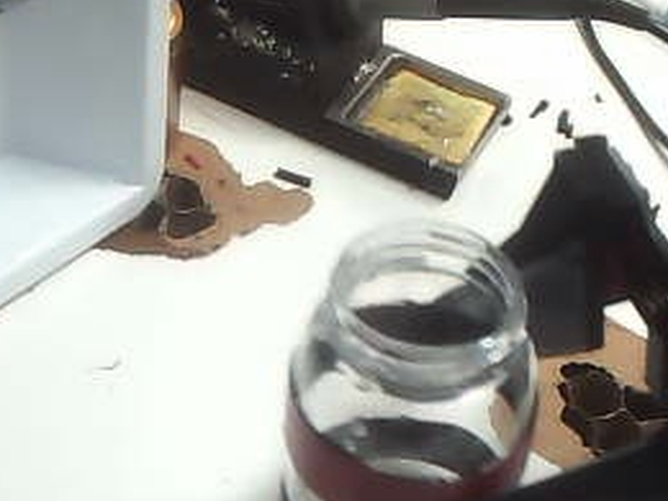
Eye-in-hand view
Seen from the camera, the point at column 579, row 430 lies further off than the point at column 576, row 474 by about 0.18 m.
Between the point at column 55, row 98 and the point at column 312, row 206, the nearer to the camera turns out to be the point at column 55, row 98.
Depth comparison of the point at column 533, row 381 and the point at column 337, row 8: the farther is the point at column 337, row 8.
The camera is separated from the point at column 312, row 232 by 0.51 m.
The point at column 533, row 381 lies at a distance from the point at column 312, row 232 of about 0.24 m.
